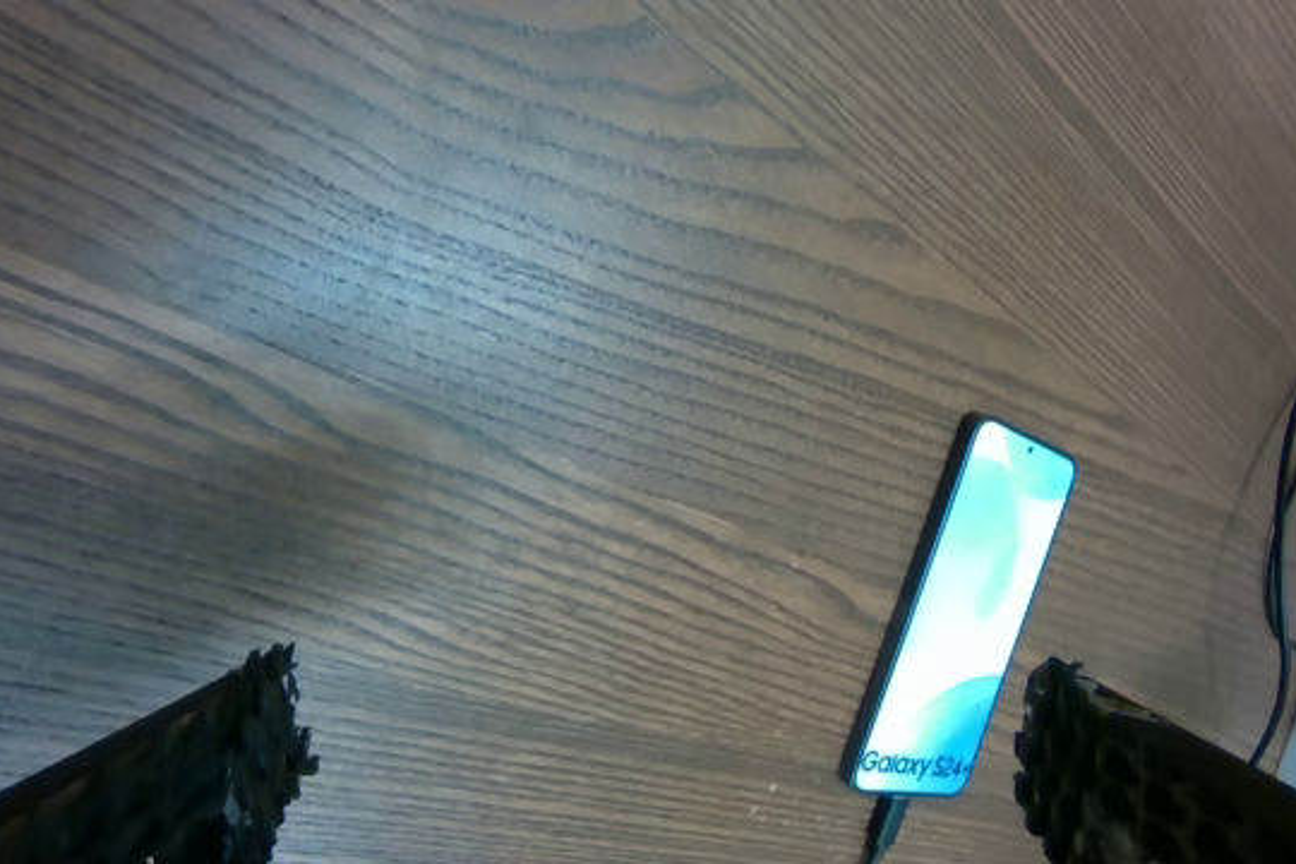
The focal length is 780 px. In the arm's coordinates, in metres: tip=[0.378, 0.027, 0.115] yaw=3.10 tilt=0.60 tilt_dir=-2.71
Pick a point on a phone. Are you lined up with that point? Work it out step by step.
Phone: pixel (1006, 483)
Spot straight below the gripper: (410, 483)
Offset right in the image: about 0.231 m
Offset up in the image: about -0.027 m
Image right, in the arm's axes = (cos(yaw), sin(yaw)) = (cos(3.10), sin(3.10)) = (-0.999, 0.042)
Image up, in the arm's axes = (-sin(yaw), cos(yaw)) = (-0.042, -0.999)
Move = offset right * image right + offset up * image up = 0.231 * (-0.999, 0.042) + (-0.027) * (-0.042, -0.999) = (-0.230, 0.037) m
New position = tip + move = (0.378, 0.027) + (-0.230, 0.037) = (0.148, 0.064) m
Distance to move = sqrt((-0.230)^2 + 0.037^2) = 0.233 m
Lined up (within 0.02 m)? 0.233 >= 0.02, so no
